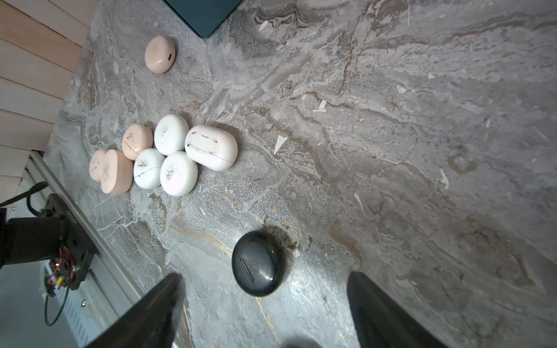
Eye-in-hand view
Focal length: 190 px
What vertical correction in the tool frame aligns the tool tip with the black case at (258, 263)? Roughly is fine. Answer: It's 2 in down in the gripper's frame.
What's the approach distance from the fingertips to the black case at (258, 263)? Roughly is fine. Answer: Still 2 in.
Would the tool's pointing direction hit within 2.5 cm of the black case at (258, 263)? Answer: no
